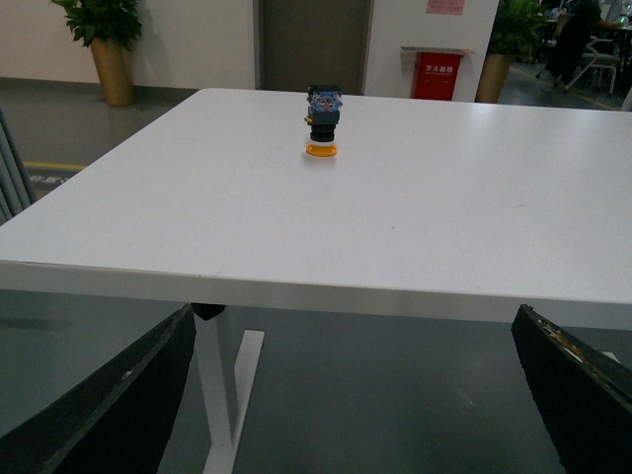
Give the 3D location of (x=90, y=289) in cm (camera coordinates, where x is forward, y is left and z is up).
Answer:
(29.1, 16.7, -3.5)

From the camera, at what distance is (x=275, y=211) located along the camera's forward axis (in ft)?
1.221

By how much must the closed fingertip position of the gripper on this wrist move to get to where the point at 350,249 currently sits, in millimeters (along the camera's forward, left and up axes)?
(218, -17, 13)

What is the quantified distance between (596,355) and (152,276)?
0.269 m

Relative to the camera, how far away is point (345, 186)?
0.431 meters

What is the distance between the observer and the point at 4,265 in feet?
0.931

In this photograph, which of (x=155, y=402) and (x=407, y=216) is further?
(x=407, y=216)

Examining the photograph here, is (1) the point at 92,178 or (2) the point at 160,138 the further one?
(2) the point at 160,138

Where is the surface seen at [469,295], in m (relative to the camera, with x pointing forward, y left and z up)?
(0.278, -0.109, -0.038)

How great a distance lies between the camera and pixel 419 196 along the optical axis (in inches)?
16.50

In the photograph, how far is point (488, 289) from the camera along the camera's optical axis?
28.1cm

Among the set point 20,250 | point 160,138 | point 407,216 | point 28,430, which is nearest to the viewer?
point 28,430

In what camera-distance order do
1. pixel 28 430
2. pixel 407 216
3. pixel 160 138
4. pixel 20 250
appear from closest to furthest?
1. pixel 28 430
2. pixel 20 250
3. pixel 407 216
4. pixel 160 138

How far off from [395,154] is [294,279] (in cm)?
31.3

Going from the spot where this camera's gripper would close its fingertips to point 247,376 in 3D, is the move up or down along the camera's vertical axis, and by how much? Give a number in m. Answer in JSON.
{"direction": "down", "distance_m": 0.334}

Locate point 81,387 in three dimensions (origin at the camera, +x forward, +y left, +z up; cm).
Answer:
(7.1, 4.2, -2.6)

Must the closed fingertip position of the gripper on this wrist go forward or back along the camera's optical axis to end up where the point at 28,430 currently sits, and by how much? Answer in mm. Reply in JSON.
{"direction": "back", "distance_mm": 40}

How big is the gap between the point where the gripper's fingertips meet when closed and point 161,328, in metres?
0.047

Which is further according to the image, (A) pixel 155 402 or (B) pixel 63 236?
(B) pixel 63 236

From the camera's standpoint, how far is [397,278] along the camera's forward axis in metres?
0.287

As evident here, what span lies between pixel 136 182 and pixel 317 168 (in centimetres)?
20.1

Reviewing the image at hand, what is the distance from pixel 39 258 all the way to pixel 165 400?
26.8 centimetres

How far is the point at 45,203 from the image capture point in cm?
36.5

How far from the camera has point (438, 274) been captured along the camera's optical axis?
29.5 centimetres

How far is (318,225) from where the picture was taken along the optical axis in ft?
1.151

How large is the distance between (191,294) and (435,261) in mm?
189
